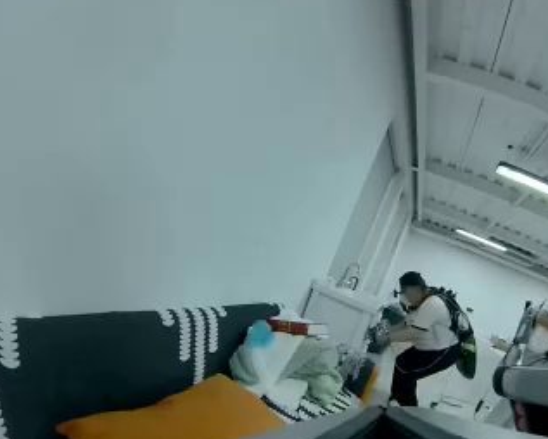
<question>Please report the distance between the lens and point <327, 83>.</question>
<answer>About 1.30 m</answer>
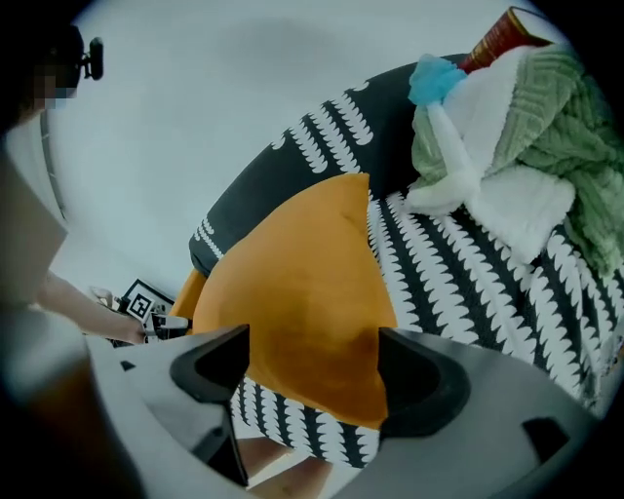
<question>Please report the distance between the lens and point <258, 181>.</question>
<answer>About 0.43 m</answer>
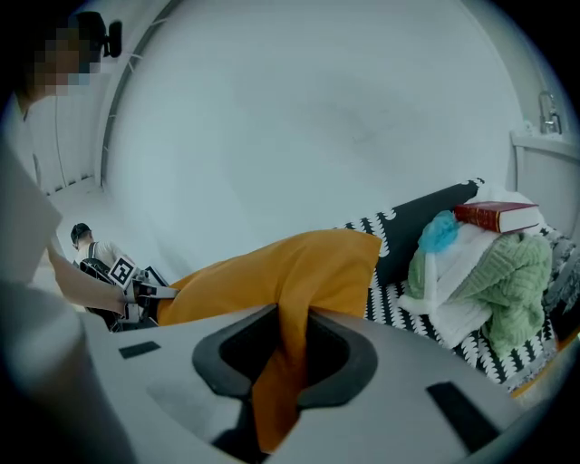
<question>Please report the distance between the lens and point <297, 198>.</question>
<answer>About 0.57 m</answer>
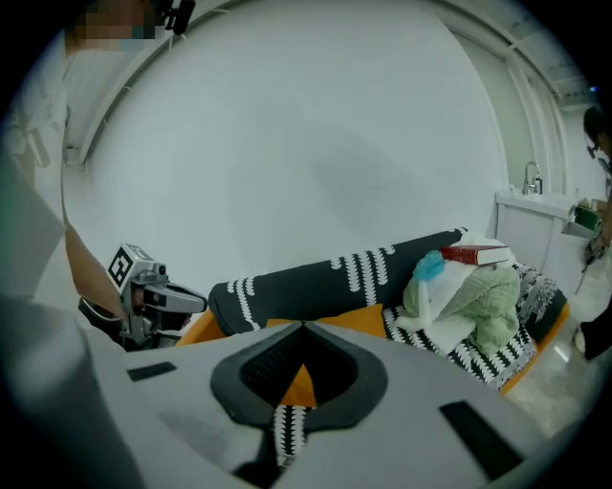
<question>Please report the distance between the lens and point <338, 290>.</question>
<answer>About 0.66 m</answer>
